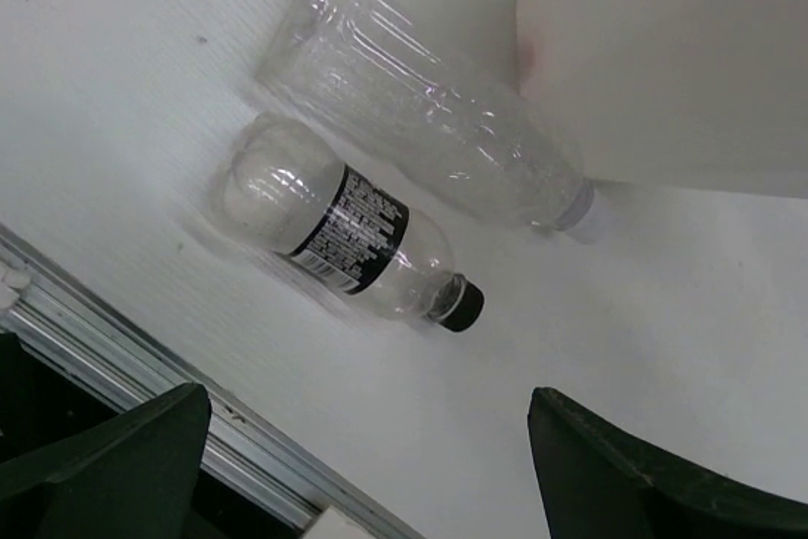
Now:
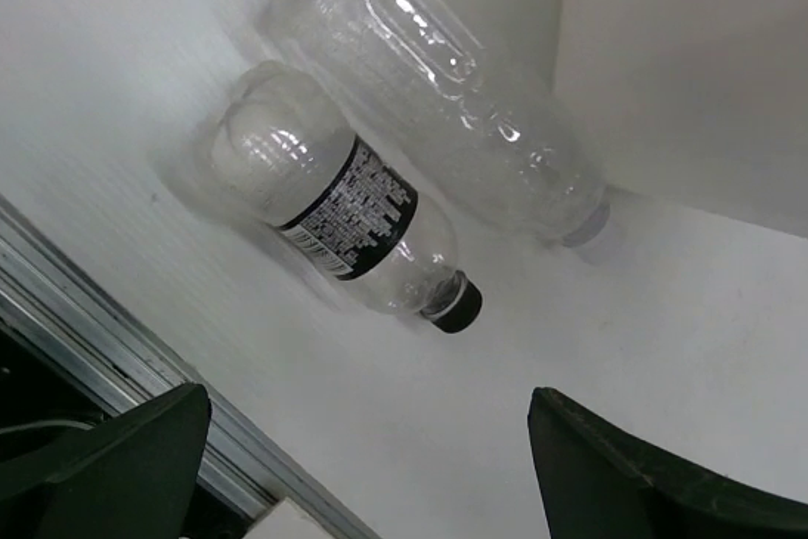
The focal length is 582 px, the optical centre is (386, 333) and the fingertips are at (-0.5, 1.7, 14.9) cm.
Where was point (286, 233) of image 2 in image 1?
[296, 259]
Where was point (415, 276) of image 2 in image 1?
[416, 281]
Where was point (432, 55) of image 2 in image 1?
[408, 75]
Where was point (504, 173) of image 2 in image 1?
[490, 170]
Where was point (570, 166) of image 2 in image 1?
[549, 154]
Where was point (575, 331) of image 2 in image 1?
[578, 316]
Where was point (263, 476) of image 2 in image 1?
[306, 488]
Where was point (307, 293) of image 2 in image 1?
[322, 311]
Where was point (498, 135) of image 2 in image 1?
[478, 136]
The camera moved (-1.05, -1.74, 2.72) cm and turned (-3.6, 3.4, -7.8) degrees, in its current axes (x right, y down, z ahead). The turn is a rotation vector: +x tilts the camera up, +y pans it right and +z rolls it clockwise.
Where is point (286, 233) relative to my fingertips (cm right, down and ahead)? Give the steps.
Same point in image 1: (296, 259)
Lens distortion: small
Corrected for the turn = (296, 259) rotated by (3.6, -3.4, 7.8) degrees = (273, 206)
Shift in y = 206 − 233 = -27 px
Pixels from centre = 206 − 333 = -127 px
Depth = (focal length × move down − pixels from centre × move ahead) ÷ shift = (582 × (-1.74) − (-127) × 2.72) ÷ (-27) = (-1012.68 − (-345.44)) ÷ (-27) = -667.24 ÷ (-27) = 24.7 cm
Right of the camera = (x − centre x) × depth ÷ focal length = (286 − 386) × 24.7 ÷ 582 = -4.2 cm
Down from the camera = (y − centre y) × depth ÷ focal length = (233 − 333) × 24.7 ÷ 582 = -4.2 cm
Offset = (right, down, depth) − fingertips = (-4.2, -4.2, 24.7) − (-0.5, 1.7, 14.9) = (-3.7, -5.9, 9.8) cm
If I closed now, would that point be between the fingertips? no
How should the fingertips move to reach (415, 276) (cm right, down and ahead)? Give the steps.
Same point in image 1: (416, 281)
Lens distortion: small
Corrected for the turn = (416, 281) rotated by (3.6, -3.4, 7.8) degrees = (391, 246)
Shift in y = 246 − 276 = -30 px
Pixels from centre = 246 − 333 = -87 px
Depth = (focal length × move down − pixels from centre × move ahead) ÷ shift = (582 × (-1.74) − (-87) × 2.72) ÷ (-30) = (-1012.68 − (-236.64)) ÷ (-30) = -776.04 ÷ (-30) = 25.9 cm
Right of the camera = (x − centre x) × depth ÷ focal length = (415 − 386) × 25.9 ÷ 582 = 1.3 cm
Down from the camera = (y − centre y) × depth ÷ focal length = (276 − 333) × 25.9 ÷ 582 = -2.5 cm
Offset = (right, down, depth) − fingertips = (1.3, -2.5, 25.9) − (-0.5, 1.7, 14.9) = (1.8, -4.2, 11.0) cm
If I closed now, would that point be between the fingertips? no
